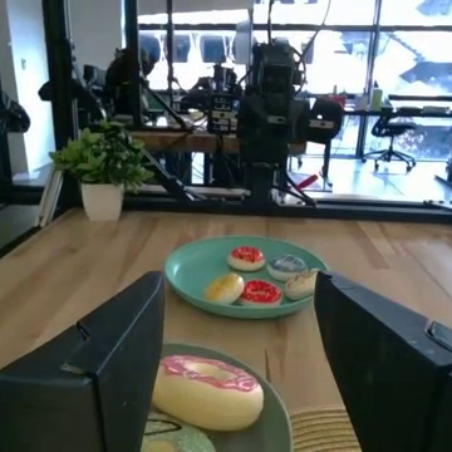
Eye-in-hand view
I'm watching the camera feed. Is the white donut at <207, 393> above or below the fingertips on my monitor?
Below.
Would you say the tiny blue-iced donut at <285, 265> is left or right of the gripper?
Right.
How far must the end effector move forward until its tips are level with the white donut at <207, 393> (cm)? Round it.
11 centimetres.
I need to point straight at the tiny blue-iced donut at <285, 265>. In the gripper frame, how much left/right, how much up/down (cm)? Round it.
8 centimetres right, 17 centimetres down.
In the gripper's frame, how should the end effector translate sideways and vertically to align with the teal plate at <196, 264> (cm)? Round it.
3 centimetres left, 18 centimetres down.
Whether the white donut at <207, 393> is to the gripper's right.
No.
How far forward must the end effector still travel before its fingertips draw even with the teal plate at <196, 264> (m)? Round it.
0.39 metres.
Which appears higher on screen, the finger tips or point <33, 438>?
The finger tips.
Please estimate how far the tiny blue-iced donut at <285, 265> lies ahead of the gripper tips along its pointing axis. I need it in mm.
367 millimetres.
